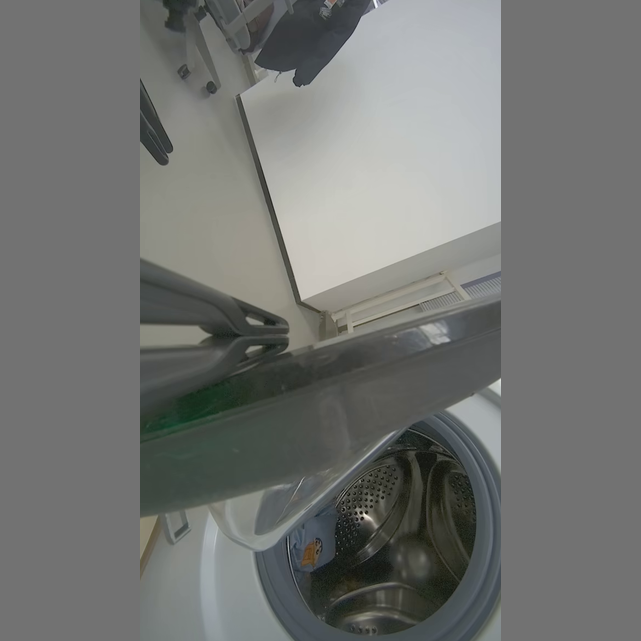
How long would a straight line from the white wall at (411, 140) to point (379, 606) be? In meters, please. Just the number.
1.7
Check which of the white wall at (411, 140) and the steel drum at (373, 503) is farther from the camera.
white wall
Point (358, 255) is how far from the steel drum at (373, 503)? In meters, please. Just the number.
1.1
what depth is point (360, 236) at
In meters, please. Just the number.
1.4
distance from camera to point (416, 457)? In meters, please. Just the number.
0.6
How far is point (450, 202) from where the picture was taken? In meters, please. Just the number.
1.3
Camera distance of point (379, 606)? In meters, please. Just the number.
0.5
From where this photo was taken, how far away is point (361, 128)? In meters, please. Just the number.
1.4
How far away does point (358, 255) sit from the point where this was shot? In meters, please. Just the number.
1.4
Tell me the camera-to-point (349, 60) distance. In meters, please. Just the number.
1.5
